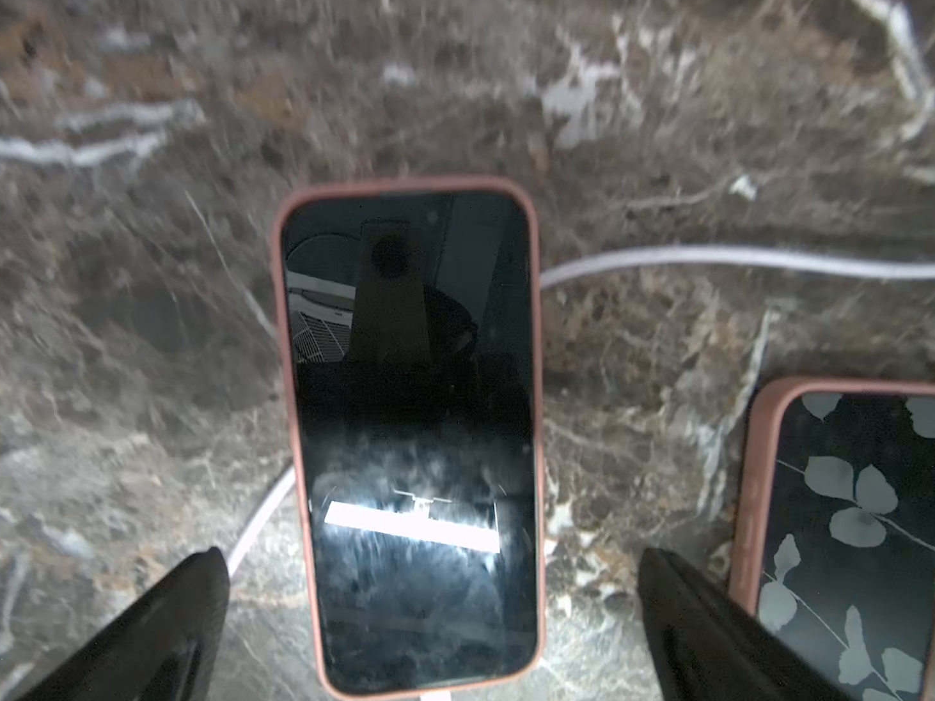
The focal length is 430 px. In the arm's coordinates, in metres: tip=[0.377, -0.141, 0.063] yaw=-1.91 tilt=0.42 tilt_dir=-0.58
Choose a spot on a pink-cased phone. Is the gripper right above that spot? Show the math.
Pink-cased phone: at (412, 433)
Going straight down, the gripper lands at: (417, 492)
Offset right in the image: about -0.002 m
Offset up in the image: about 0.017 m
Image right, in the arm's axes = (cos(yaw), sin(yaw)) = (cos(-1.91), sin(-1.91)) = (-0.333, -0.943)
Image up, in the arm's axes = (-sin(yaw), cos(yaw)) = (0.943, -0.333)
Move = offset right * image right + offset up * image up = -0.002 * (-0.333, -0.943) + 0.017 * (0.943, -0.333) = (0.017, -0.004) m
New position = tip + move = (0.377, -0.141) + (0.017, -0.004) = (0.394, -0.145) m
Distance to move = sqrt(0.017^2 + (-0.004)^2) = 0.017 m
Lined up (within 0.02 m)? 0.017 < 0.02, so yes
